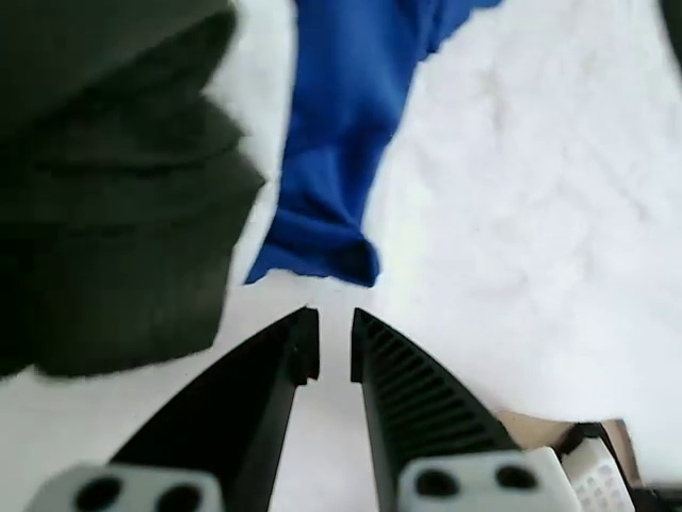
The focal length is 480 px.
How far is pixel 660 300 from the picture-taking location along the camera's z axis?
0.23 meters

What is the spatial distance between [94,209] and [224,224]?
3.1 centimetres

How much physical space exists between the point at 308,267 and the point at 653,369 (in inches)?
7.49

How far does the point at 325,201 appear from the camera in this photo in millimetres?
178

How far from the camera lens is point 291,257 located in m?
0.17

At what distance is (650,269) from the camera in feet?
0.72

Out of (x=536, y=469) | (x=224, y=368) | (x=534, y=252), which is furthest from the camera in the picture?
(x=534, y=252)

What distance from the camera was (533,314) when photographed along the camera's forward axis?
228 mm

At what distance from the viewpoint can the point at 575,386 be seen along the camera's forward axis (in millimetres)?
247

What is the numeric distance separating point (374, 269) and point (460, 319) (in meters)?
0.08

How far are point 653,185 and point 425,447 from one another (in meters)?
0.18

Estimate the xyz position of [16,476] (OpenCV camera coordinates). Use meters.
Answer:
(-0.186, 0.127, 0.274)

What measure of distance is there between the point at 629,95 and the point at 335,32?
12.7cm

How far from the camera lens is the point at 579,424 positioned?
26.3cm

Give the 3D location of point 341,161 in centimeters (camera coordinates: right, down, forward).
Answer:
(0.0, -3.3, 17.2)

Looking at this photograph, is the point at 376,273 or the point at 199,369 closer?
the point at 376,273

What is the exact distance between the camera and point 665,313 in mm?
229

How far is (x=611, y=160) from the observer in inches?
7.74

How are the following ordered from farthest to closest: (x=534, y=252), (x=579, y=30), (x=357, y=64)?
(x=534, y=252) > (x=579, y=30) > (x=357, y=64)

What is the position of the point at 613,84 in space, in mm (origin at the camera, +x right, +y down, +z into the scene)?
(103, -64, 183)

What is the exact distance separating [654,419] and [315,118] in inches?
9.60

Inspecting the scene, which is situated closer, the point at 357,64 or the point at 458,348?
the point at 357,64

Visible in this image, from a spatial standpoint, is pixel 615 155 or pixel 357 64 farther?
pixel 615 155
